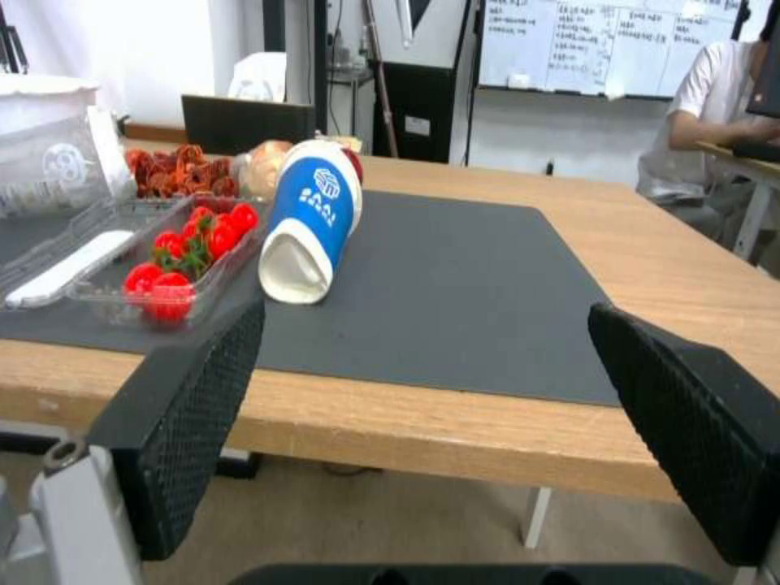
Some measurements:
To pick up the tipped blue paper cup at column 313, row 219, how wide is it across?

About 7.9cm

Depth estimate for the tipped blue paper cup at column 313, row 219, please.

About 32.2cm

